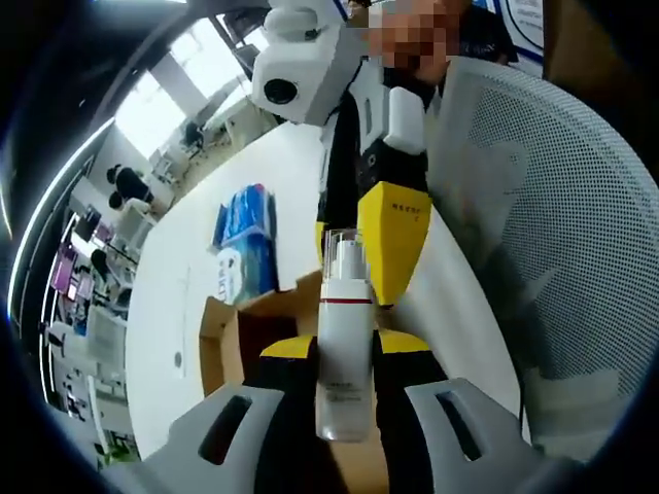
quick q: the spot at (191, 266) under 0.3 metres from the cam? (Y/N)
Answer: N
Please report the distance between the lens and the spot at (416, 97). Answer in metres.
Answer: The camera is 0.081 metres from the spot at (416, 97).
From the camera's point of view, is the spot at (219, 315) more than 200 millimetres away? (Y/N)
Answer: Y
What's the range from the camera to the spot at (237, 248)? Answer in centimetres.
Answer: Depth: 32.9 centimetres.
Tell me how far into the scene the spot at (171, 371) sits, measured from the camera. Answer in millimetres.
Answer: It's roughly 346 millimetres from the lens.
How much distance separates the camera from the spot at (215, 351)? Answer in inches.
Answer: It's roughly 11.8 inches from the lens.
